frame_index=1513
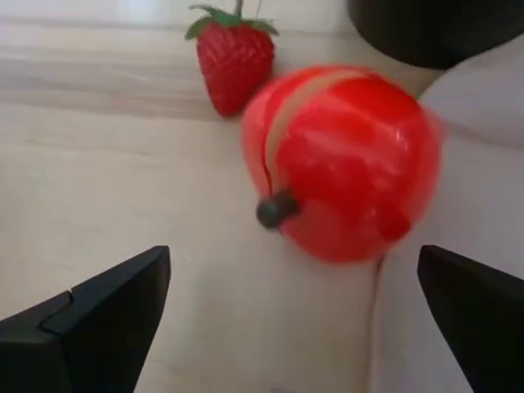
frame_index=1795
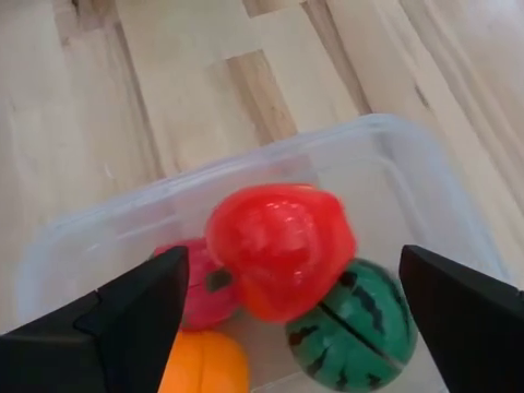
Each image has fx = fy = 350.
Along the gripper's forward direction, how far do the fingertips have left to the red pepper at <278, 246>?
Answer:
Still 0.021 meters.
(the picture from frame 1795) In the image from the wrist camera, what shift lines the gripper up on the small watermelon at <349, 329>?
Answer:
You'd go 0.023 meters to the right and 0.046 meters down.
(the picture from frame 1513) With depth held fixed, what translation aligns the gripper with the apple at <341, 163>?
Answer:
Move the gripper 0.007 meters to the right and 0.034 meters up.
